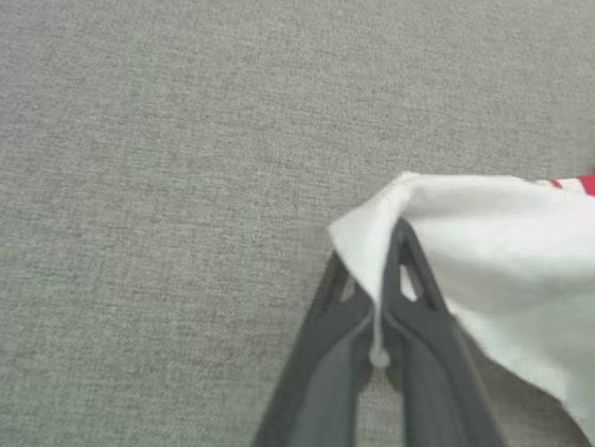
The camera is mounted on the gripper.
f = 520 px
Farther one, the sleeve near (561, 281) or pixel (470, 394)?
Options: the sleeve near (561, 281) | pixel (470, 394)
the sleeve near (561, 281)
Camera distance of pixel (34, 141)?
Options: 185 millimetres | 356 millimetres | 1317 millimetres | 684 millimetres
185 millimetres
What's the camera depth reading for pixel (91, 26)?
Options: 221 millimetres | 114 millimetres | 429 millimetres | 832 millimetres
221 millimetres
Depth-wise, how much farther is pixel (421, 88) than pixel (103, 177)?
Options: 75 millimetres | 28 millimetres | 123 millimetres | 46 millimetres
46 millimetres
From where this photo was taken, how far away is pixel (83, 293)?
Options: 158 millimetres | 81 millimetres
158 millimetres
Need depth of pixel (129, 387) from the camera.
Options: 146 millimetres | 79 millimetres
146 millimetres
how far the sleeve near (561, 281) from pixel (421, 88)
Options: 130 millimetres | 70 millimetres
130 millimetres
